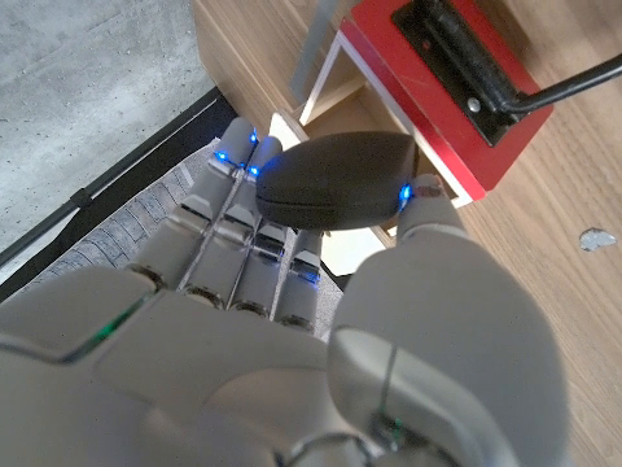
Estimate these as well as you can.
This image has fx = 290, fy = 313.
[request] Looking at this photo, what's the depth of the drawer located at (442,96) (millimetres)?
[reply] Approx. 148 millimeters.
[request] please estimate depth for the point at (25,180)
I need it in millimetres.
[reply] Approx. 517 millimeters.
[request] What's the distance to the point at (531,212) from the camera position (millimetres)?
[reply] Approx. 242 millimeters.
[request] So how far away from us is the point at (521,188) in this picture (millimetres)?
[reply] Approx. 236 millimeters.
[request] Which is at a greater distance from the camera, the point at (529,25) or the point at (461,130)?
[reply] The point at (529,25).
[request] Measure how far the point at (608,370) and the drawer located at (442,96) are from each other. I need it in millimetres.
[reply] Approx. 319 millimeters.
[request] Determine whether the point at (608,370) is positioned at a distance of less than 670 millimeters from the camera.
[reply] Yes.
